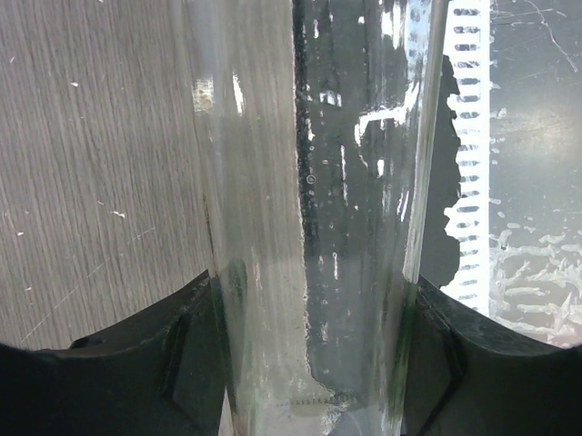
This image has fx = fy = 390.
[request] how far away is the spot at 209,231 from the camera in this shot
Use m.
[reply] 0.259
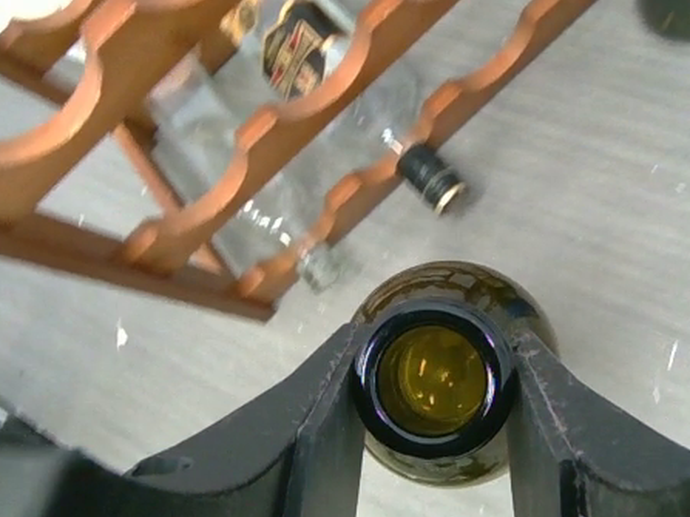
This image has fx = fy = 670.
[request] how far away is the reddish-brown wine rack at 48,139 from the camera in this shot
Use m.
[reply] 0.311
